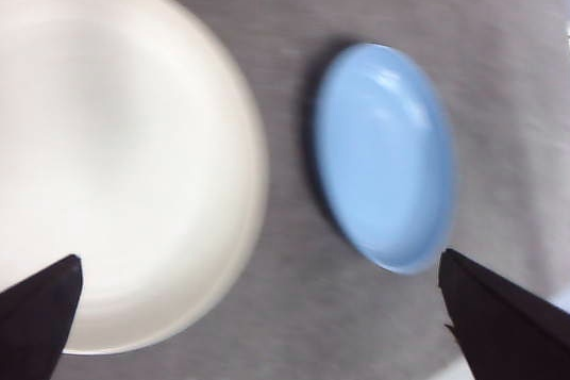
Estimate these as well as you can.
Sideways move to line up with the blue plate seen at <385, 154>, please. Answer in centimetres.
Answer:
right 11.4
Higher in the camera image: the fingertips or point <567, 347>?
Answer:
the fingertips
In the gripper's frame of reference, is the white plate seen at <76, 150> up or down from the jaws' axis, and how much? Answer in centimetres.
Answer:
down 2.4
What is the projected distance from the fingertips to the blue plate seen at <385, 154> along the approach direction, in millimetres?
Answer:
319
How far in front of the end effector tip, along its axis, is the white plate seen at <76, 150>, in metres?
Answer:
0.148
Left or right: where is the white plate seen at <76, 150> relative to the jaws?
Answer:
left
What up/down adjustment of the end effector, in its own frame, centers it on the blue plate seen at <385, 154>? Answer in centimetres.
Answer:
down 9.3
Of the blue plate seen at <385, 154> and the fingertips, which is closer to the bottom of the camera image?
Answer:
the fingertips
